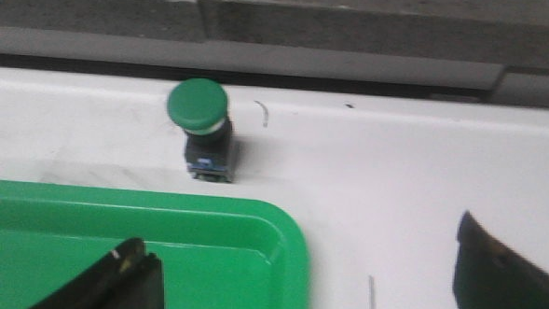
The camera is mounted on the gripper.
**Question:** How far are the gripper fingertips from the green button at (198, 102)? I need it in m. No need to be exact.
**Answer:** About 0.18 metres.

